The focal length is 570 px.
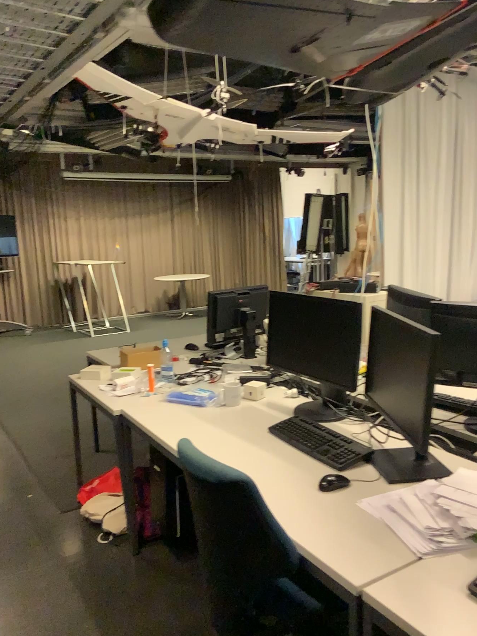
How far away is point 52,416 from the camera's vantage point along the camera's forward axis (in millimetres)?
4710

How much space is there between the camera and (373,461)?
76.5 inches

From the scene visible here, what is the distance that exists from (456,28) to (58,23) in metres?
1.10

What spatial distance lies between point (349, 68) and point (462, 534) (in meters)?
1.26

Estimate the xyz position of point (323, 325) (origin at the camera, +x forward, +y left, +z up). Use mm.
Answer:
(2381, -354, -31)

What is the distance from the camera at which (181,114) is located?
114 inches

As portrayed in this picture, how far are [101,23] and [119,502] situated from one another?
91.8 inches

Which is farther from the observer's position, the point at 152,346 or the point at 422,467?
the point at 152,346

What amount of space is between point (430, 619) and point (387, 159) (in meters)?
3.90

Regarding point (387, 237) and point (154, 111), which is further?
point (387, 237)

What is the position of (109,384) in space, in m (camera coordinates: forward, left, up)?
(3.03, 0.69, -0.35)

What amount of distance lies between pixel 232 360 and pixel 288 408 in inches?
39.4

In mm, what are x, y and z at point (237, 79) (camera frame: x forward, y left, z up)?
(3808, 6, 1607)

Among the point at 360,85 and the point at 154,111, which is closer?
the point at 360,85

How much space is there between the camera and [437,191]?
15.5ft

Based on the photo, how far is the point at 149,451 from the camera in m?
2.56

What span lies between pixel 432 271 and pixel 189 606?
3.43 meters

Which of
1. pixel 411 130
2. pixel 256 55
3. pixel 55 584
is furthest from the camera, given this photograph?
pixel 411 130

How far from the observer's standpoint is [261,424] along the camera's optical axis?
2386mm

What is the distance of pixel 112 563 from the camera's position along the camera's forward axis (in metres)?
2.68

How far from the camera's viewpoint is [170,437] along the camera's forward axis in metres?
2.34

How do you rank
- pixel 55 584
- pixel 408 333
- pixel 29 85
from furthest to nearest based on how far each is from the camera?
pixel 55 584
pixel 29 85
pixel 408 333

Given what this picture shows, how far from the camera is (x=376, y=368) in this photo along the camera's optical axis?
2.04m
